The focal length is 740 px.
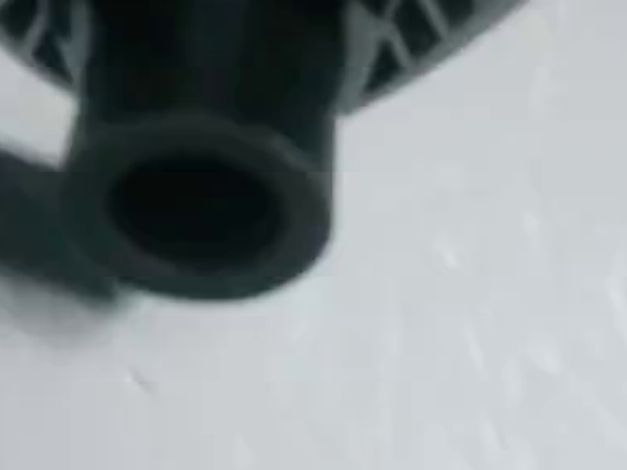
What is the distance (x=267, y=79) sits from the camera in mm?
74

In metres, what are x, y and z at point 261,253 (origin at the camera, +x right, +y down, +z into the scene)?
(-0.006, 0.002, 0.083)

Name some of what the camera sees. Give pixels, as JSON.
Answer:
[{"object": "white mat", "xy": [598, 323]}]

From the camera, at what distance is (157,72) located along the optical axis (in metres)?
0.073

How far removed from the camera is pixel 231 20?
75 millimetres

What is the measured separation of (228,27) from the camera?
74mm

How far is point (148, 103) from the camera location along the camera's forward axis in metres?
0.072

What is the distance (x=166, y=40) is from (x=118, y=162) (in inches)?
0.51

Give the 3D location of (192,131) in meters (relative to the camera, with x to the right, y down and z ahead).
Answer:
(-0.011, -0.010, 0.071)

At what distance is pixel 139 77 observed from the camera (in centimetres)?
7.4

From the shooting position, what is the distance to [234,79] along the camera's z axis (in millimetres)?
72

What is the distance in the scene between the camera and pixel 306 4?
0.264 feet
